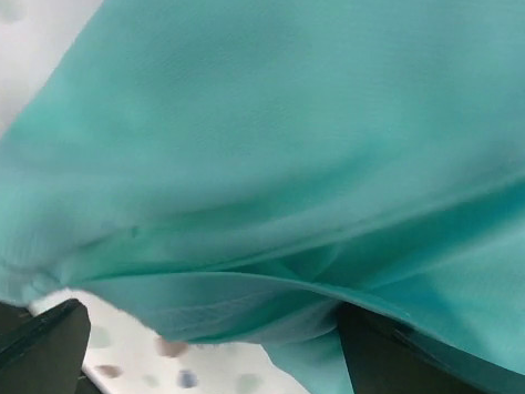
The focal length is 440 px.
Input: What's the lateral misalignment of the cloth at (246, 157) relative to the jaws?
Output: Right by 0.010 metres.
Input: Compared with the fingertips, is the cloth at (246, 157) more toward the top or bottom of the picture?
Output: Top.
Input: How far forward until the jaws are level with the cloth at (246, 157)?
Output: 0.018 metres.
